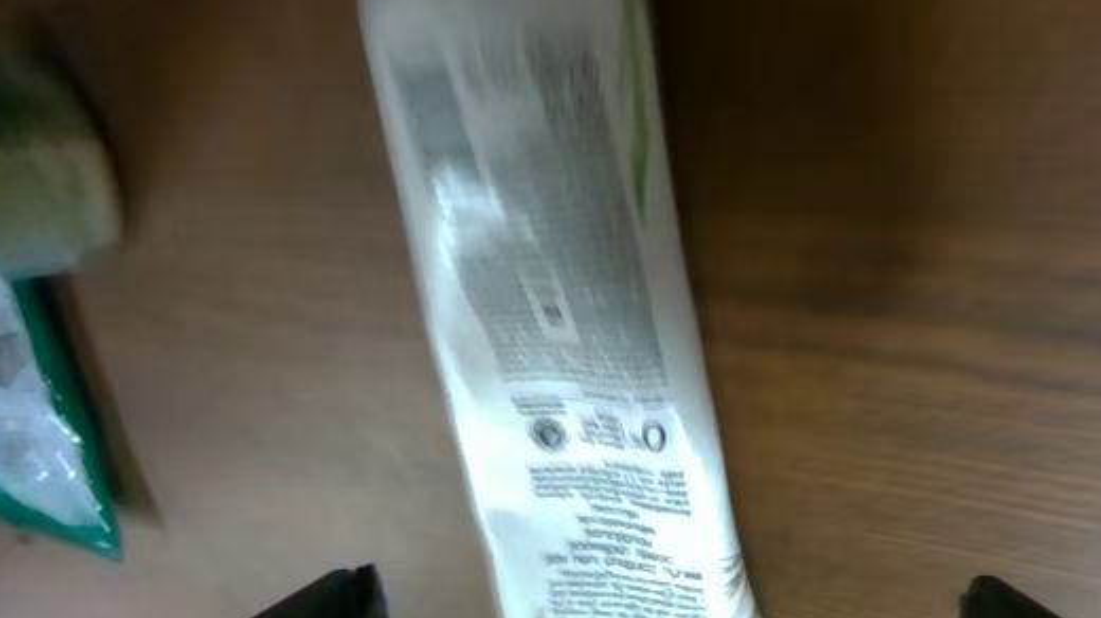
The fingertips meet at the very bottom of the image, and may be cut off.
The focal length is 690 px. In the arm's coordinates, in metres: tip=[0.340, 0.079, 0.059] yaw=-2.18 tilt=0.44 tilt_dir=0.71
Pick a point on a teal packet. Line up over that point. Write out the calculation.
Teal packet: at (47, 470)
Spot straight below the gripper: (787, 423)
Offset right in the image ≈ -0.312 m
Offset up in the image ≈ -0.073 m
Image right, in the arm's axes = (cos(yaw), sin(yaw)) = (cos(-2.18), sin(-2.18)) = (-0.572, -0.820)
Image up, in the arm's axes = (-sin(yaw), cos(yaw)) = (0.820, -0.572)
Move = offset right × image right + offset up × image up = -0.312 × (-0.572, -0.820) + (-0.073) × (0.820, -0.572) = (0.119, 0.298) m
Target = tip + move = (0.340, 0.079) + (0.119, 0.298) = (0.459, 0.377) m
Length of the move = √(0.119² + 0.298²) = 0.321 m
Lined up already (within 0.02 m)? 0.321 ≥ 0.02, so no
